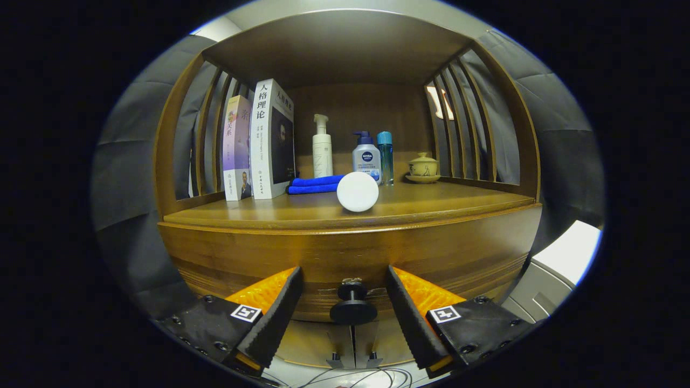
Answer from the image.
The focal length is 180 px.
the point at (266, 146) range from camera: 259 mm
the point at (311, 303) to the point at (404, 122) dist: 541 mm
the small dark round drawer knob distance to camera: 98 mm
